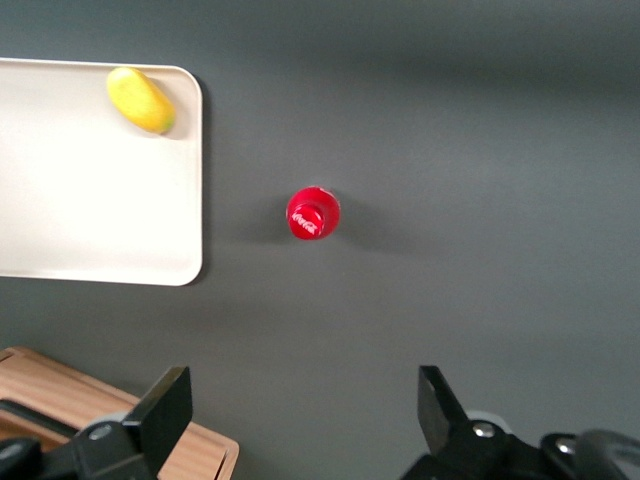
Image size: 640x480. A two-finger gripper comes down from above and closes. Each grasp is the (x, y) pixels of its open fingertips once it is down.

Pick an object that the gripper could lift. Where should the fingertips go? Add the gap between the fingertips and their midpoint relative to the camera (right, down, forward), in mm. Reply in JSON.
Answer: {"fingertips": [[126, 122], [165, 81]], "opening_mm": 67, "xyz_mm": [-211, -163, 451]}

